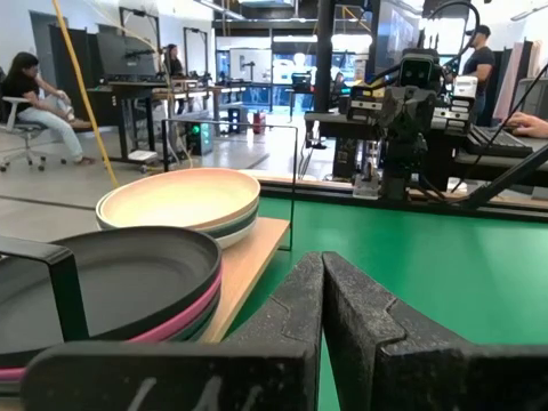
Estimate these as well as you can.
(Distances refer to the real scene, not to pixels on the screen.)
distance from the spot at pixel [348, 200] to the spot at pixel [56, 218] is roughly 269.2cm
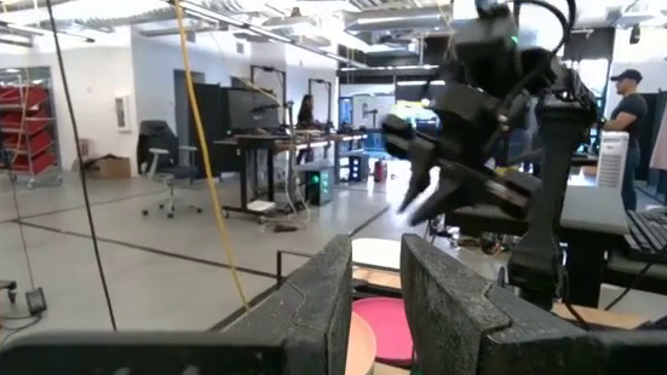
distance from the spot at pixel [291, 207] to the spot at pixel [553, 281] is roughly 386.1cm
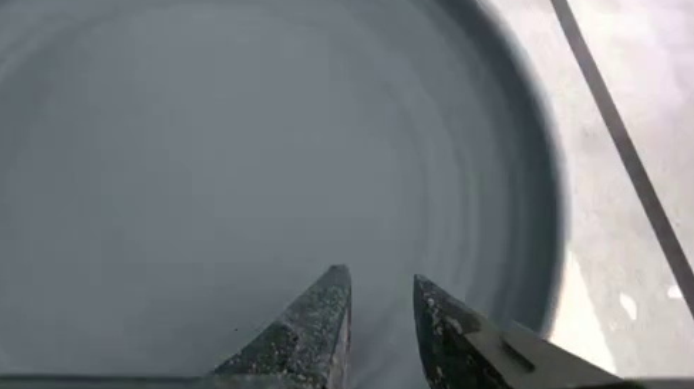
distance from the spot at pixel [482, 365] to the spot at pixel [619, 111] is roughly 166.5cm
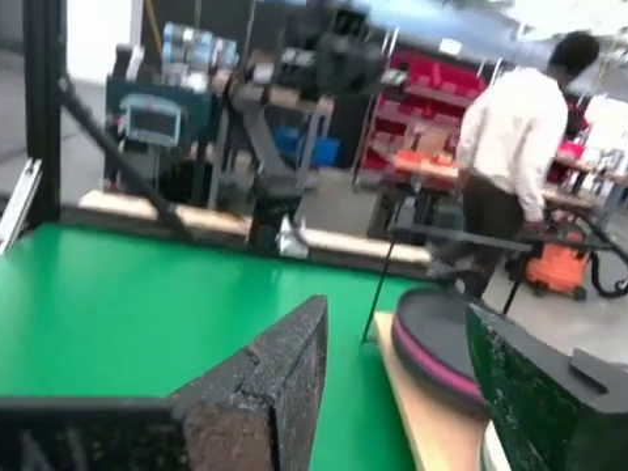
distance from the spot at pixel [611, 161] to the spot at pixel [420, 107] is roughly 157.2cm
